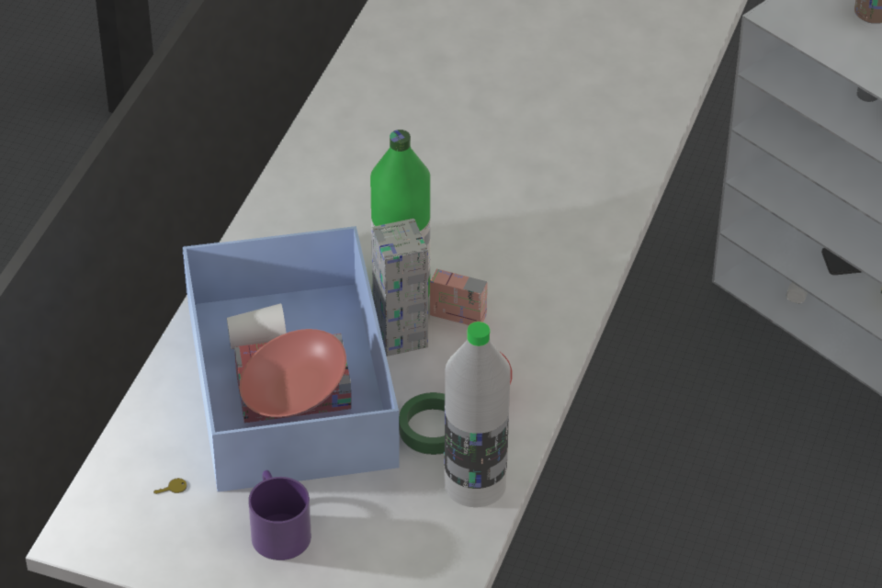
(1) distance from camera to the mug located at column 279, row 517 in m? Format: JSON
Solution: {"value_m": 3.44}
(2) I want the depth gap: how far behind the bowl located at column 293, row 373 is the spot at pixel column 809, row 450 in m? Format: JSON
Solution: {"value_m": 1.18}
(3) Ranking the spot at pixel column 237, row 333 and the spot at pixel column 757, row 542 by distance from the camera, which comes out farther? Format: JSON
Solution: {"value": "spot at pixel column 757, row 542"}
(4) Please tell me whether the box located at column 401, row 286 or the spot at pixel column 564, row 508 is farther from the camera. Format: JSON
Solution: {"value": "spot at pixel column 564, row 508"}
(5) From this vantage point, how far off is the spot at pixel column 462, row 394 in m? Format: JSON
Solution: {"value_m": 3.30}
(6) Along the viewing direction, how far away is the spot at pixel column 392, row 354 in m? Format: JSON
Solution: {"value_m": 3.67}
